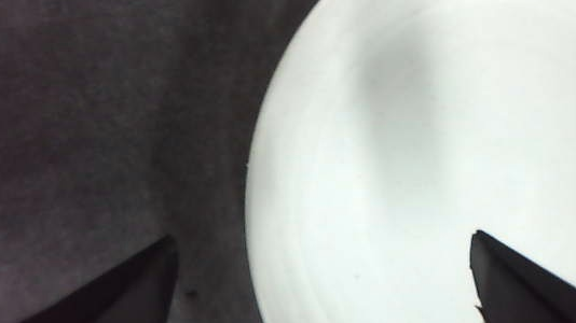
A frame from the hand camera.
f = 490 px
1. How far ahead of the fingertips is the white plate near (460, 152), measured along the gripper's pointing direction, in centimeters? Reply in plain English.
The forward distance from the fingertips along the tool axis to the white plate near (460, 152) is 6.9 cm.
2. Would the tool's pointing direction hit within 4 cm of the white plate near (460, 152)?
no
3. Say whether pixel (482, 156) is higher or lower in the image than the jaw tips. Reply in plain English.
In the image, pixel (482, 156) appears higher than the jaw tips.
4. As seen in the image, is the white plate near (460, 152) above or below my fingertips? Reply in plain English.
In the image, the white plate near (460, 152) is above the fingertips.
